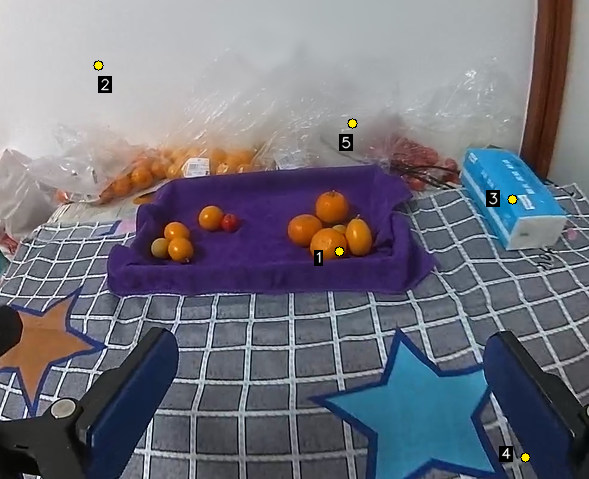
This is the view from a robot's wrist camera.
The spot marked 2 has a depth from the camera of 58 centimetres.
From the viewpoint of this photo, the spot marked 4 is 21 centimetres away.
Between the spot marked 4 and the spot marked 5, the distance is 46 centimetres.
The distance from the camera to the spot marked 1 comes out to 41 centimetres.
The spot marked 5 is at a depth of 50 centimetres.
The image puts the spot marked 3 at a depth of 38 centimetres.
